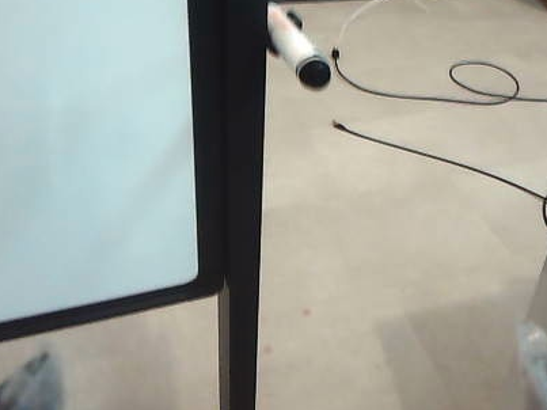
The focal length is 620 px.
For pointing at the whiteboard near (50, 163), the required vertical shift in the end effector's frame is down.
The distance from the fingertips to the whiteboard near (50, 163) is 25.9 centimeters.
